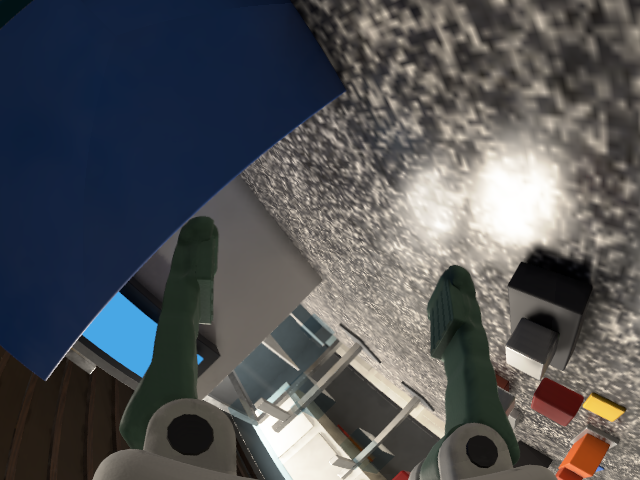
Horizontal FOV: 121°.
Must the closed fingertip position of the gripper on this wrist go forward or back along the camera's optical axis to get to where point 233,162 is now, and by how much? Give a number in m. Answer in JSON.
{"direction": "forward", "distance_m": 0.037}

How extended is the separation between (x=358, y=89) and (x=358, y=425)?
217.58 inches

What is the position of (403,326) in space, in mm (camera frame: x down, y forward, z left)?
(175, 580, -169)

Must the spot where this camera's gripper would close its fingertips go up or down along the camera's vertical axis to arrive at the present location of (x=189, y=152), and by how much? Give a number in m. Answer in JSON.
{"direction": "up", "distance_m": 0.063}

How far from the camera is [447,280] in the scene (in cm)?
12.6

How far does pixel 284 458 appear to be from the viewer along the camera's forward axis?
3.758m

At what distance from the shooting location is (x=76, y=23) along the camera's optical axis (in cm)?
9.7

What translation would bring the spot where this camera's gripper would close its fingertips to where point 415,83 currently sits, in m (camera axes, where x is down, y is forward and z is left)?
(-0.103, 0.017, -0.050)

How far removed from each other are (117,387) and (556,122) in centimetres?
537.0

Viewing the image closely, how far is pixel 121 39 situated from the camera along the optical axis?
4.56 inches

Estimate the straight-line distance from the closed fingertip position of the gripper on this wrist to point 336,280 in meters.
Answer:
0.605

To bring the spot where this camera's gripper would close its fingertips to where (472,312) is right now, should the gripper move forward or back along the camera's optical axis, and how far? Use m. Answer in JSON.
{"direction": "back", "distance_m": 0.027}

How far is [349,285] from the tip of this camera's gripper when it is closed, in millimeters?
542

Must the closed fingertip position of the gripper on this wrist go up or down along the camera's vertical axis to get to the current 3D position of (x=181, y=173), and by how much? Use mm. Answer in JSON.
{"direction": "up", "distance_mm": 51}

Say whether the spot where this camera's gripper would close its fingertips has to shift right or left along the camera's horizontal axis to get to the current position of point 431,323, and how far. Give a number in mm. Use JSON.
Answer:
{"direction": "right", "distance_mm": 45}

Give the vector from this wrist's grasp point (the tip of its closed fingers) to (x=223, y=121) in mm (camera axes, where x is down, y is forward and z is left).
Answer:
(-82, 27, 62)

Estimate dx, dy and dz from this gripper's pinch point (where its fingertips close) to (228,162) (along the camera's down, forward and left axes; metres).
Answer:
(-0.059, 0.035, 0.059)

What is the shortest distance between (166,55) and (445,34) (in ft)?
0.486

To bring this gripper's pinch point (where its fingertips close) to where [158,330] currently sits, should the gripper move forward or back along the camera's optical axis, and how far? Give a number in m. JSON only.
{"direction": "back", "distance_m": 0.066}

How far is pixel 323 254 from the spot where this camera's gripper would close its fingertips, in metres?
0.497
